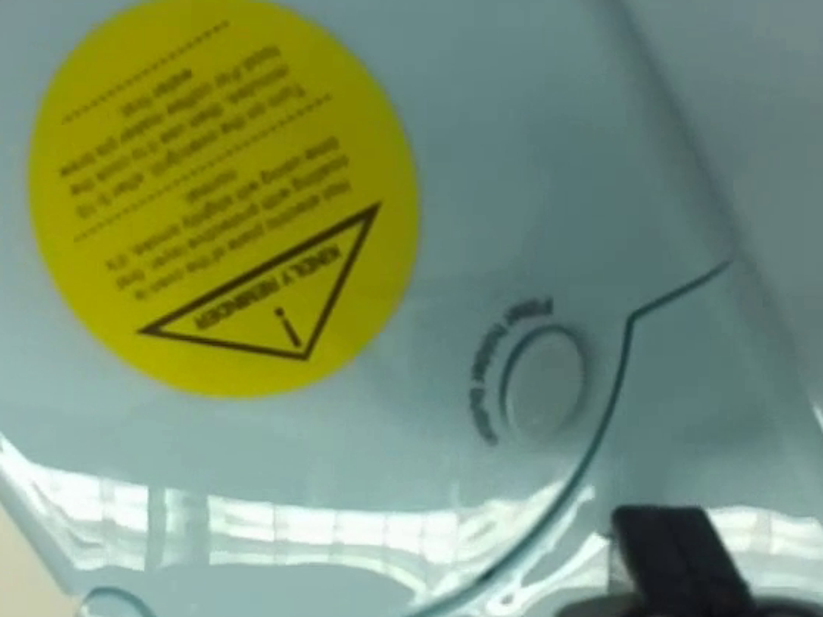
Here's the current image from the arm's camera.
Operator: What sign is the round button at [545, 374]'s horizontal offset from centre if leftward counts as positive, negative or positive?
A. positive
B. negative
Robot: B.
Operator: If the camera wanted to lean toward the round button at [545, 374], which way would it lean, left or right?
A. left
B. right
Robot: B.
